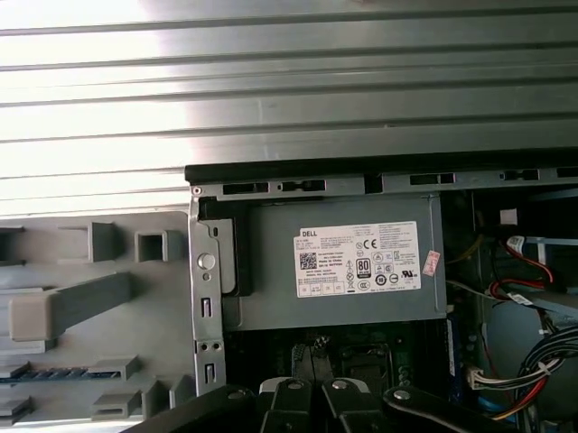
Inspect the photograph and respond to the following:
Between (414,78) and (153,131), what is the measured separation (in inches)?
11.26

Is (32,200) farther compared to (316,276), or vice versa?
(32,200)

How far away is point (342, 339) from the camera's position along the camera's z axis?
359 mm

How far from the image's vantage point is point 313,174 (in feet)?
0.694

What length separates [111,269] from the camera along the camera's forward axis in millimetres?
368

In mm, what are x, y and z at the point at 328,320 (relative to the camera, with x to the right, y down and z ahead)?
(25, 61, 220)

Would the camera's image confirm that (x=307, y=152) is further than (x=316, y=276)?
Yes

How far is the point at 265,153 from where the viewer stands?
1.247 feet

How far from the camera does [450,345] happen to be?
13.40 inches

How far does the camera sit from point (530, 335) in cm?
38.6

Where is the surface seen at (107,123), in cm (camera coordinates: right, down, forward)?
(-19.1, -10.5, 37.8)

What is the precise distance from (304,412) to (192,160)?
32.7 centimetres

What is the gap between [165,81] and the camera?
38.1 centimetres

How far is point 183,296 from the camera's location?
0.371 meters

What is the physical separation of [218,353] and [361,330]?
19.6cm

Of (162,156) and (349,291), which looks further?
(162,156)

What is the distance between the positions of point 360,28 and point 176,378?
0.420m

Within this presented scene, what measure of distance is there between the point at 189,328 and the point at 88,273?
118 millimetres

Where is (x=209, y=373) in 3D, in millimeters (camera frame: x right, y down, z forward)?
(-45, 88, 204)

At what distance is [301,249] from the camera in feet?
0.725

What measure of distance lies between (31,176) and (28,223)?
50mm
